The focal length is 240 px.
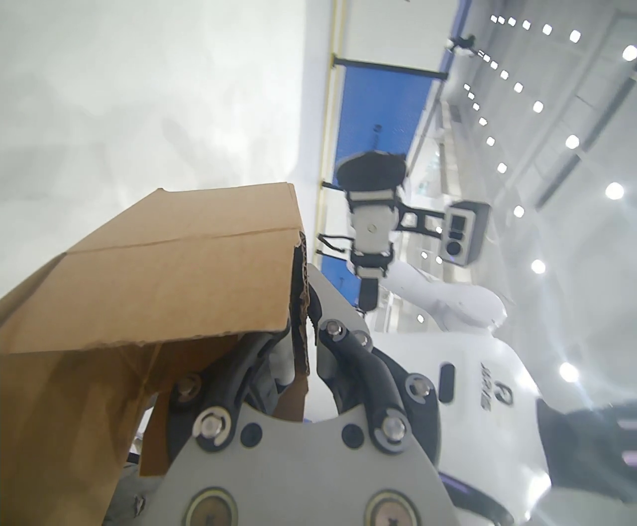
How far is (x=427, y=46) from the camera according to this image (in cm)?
208.0

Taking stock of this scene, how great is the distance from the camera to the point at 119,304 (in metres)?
0.068

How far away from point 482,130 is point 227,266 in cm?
785.8

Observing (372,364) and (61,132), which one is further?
(61,132)

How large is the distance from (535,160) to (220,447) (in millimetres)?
6179

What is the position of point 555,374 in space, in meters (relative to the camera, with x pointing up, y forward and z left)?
(-1.374, 2.791, -3.224)

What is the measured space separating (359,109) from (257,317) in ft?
10.848

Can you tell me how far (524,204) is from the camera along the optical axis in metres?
4.155

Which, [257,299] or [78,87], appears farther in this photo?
[78,87]

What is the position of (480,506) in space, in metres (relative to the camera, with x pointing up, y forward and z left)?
(-0.337, 0.297, -0.248)

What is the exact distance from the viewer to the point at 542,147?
3927 millimetres

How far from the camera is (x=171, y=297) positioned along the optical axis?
0.070m

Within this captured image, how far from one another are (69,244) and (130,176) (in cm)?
8.7

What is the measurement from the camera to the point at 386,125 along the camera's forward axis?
2725 mm

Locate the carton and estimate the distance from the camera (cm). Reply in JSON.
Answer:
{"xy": [150, 279], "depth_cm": 7.5}

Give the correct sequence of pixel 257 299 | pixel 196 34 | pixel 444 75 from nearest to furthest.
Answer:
pixel 257 299, pixel 196 34, pixel 444 75

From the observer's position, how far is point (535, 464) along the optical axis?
30.9 cm

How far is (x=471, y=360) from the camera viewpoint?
15.07 inches
